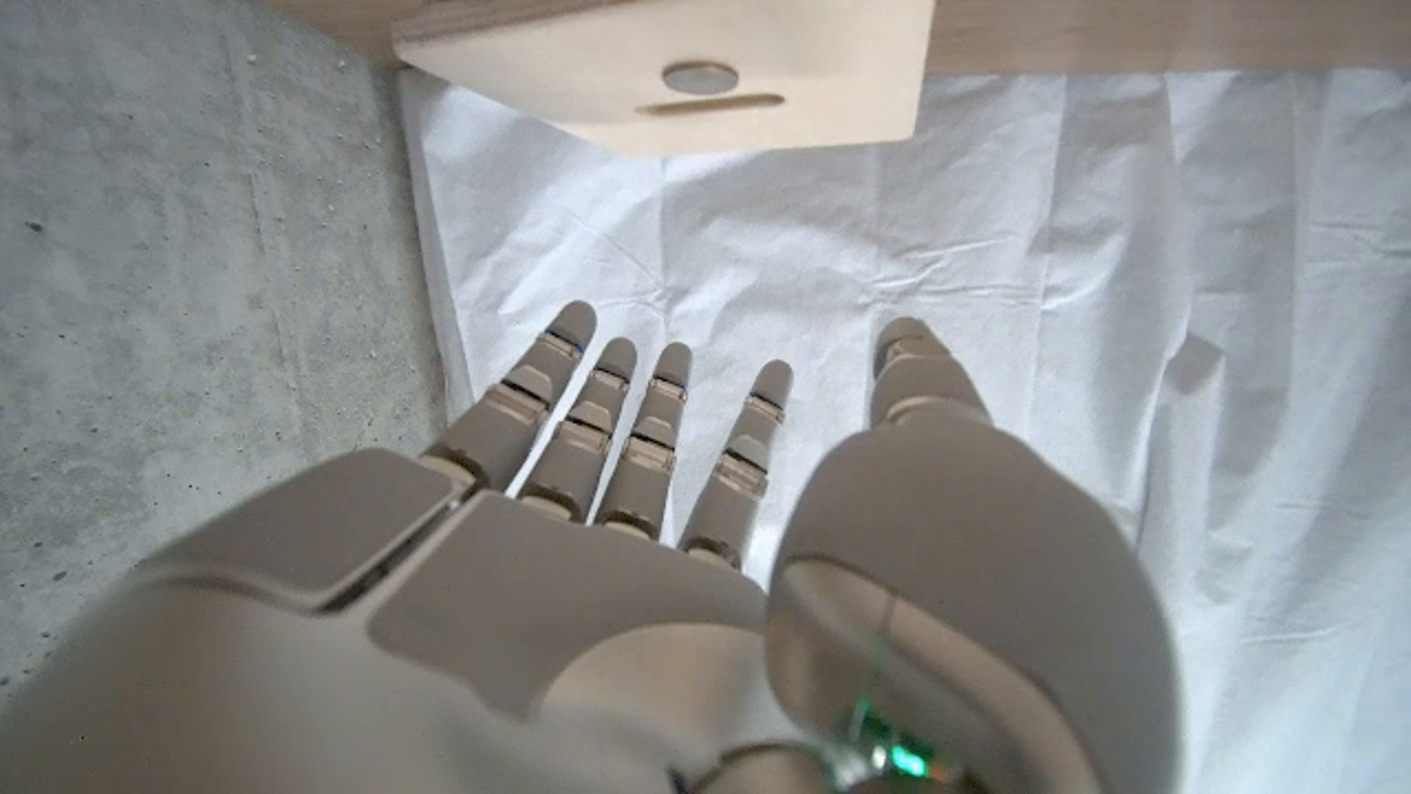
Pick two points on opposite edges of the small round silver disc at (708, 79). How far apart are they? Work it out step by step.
True size ≈ 2.3 cm
Edges: (662, 79), (737, 79)
Size in the image = 737 - 662 = 75 px
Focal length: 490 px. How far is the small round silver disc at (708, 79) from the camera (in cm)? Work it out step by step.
Distance = focal length · true size / size in the image = 490 · 2.3 / 75 = 15.0 cm
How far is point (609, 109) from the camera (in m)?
0.191
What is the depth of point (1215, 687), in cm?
57.3
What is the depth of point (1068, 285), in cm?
50.4
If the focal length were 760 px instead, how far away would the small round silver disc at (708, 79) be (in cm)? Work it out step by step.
Distance = focal length · true size / size in the image = 760 · 2.3 / 75 = 23.3 cm
